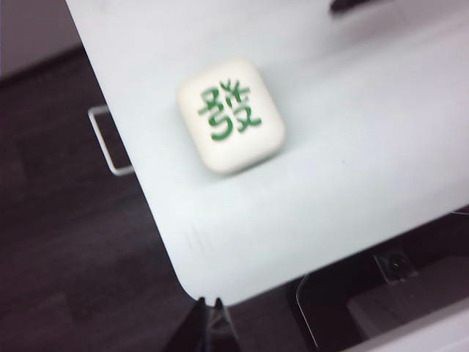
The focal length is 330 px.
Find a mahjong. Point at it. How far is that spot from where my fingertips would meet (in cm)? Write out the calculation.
Where the fingertips would meet: pixel (208, 310), depth: about 9.5 cm
Mahjong: pixel (231, 113), depth: about 30.3 cm
Forward = object depth - fingertip depth = 30.3 - 9.5 = 20.8 cm
Right of the fingertips: about 0.1 cm
Down from the fingertips: about -9.6 cm
Total distance = sqrt(forward^2 + right^2 + down^2) = sqrt(20.8^2 + 0.1^2 + (-9.6)^2) = 22.9 cm
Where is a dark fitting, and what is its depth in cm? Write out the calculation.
Location: (396, 265)
Edges: (381, 272), (407, 258)
Apparent size = sqrt((407 - 381)^2 + (272 - 258)^2) = 30 px
Actual size: about 7.0 cm
Distance = focal length * actual size / apparent size = 330 * 7.0 / 30 = 77.0 cm
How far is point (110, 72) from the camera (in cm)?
38.2
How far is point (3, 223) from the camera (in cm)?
106.8
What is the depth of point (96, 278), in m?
1.026
